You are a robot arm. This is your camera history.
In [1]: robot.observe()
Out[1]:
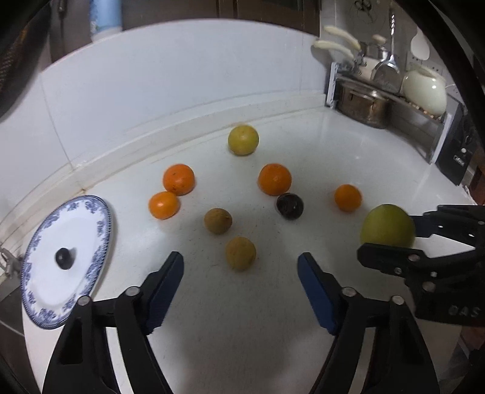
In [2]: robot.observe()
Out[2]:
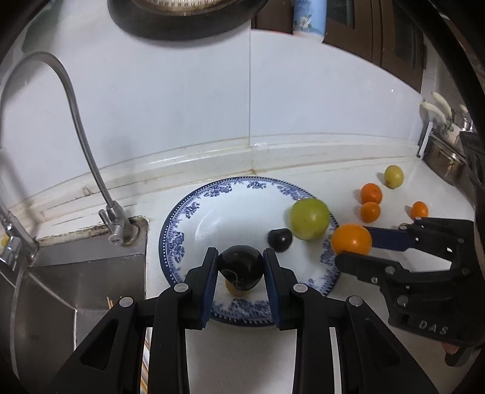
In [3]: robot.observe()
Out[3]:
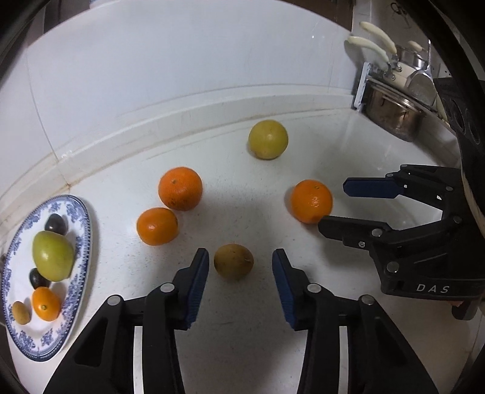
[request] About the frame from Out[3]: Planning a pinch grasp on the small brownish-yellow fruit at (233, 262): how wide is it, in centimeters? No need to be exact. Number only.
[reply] 3
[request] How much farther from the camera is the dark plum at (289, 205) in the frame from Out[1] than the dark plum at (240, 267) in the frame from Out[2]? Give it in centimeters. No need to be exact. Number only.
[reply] 8
